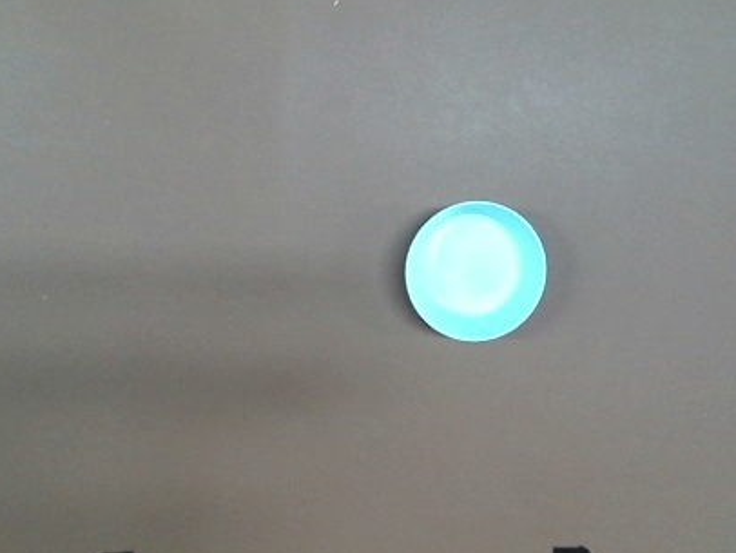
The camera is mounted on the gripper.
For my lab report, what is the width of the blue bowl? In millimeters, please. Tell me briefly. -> About 124 mm.
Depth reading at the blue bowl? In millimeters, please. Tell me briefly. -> Looks like 639 mm.
